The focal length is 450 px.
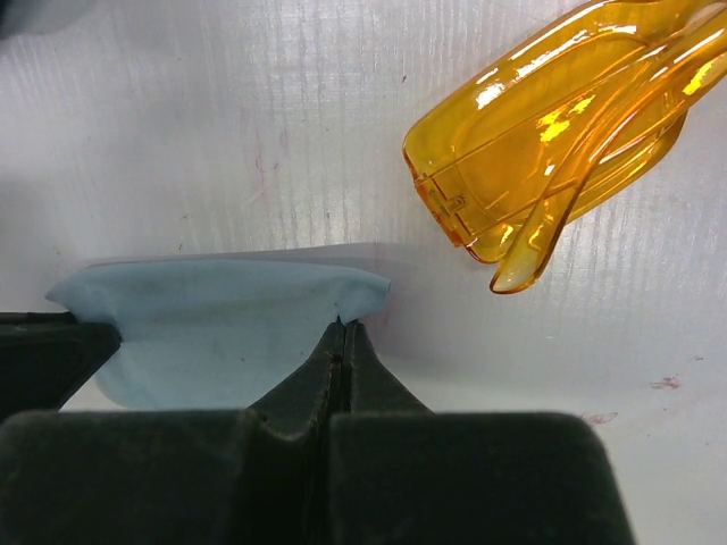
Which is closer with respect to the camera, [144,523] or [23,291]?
[144,523]

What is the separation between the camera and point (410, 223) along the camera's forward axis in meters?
0.13

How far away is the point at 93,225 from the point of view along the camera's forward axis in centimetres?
15.4

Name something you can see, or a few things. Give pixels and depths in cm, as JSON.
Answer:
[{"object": "orange sunglasses", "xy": [545, 136], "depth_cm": 10.1}]

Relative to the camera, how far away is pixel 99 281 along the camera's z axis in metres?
0.16

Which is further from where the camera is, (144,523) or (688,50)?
(688,50)

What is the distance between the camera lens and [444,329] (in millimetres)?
144

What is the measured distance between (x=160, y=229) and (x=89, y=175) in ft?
0.10

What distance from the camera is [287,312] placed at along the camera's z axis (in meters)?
0.15

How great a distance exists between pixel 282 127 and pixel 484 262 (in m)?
0.07

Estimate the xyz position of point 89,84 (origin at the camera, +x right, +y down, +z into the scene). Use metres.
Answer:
(-0.084, -0.058, 0.134)

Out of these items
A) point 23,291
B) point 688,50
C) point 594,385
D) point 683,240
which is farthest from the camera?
point 23,291

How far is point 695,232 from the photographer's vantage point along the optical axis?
11.7 cm

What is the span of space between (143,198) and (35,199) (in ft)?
0.14

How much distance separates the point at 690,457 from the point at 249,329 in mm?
154

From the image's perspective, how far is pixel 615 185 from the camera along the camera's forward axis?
0.11 metres

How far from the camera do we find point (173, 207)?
145mm

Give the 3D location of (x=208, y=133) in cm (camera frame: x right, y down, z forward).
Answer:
(-4.7, -4.2, 13.3)
